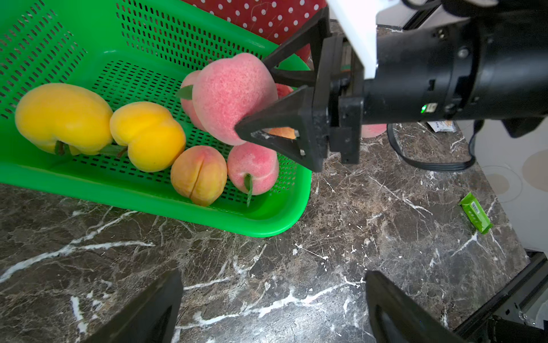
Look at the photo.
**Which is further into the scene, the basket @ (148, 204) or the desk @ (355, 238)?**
the desk

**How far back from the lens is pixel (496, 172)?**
553 millimeters

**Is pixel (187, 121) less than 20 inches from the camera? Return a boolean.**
true

